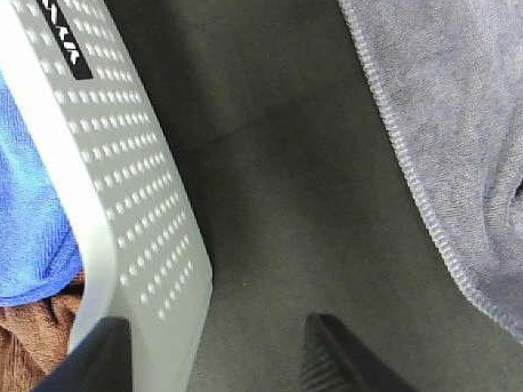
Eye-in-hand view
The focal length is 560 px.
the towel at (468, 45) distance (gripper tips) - 23.1 cm
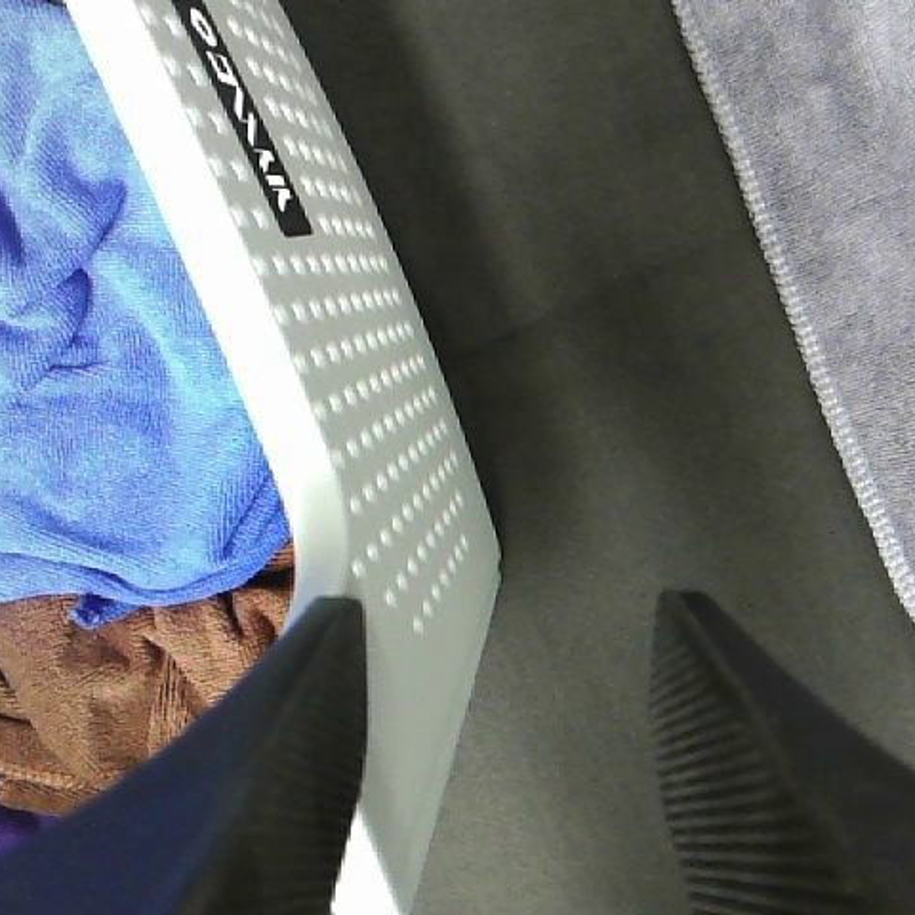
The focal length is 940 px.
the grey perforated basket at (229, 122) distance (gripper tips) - 12.2 cm
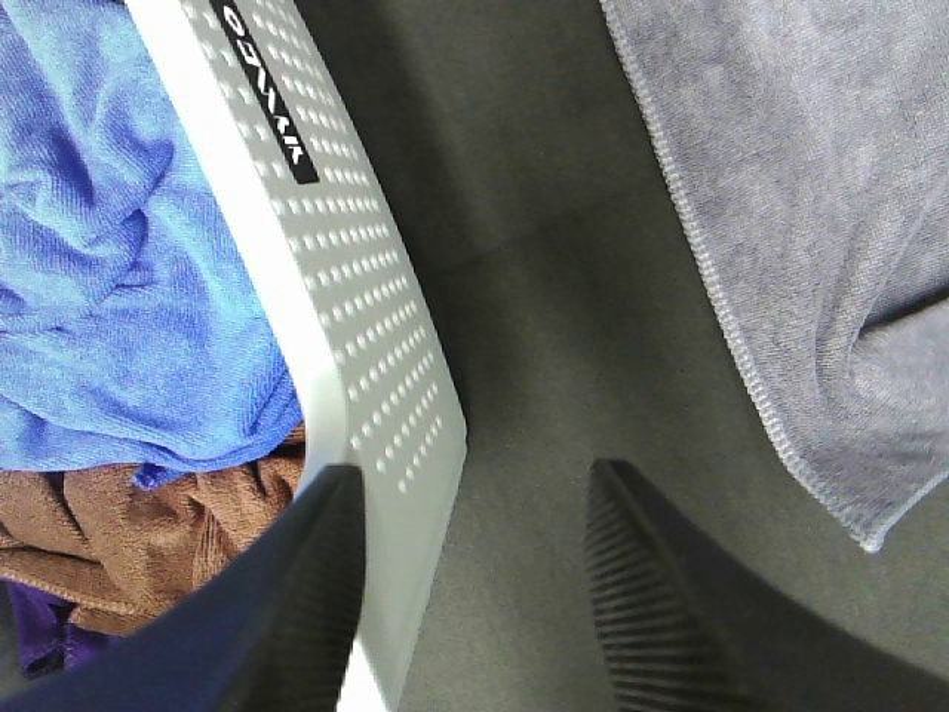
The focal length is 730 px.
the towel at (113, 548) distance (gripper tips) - 20.8 cm
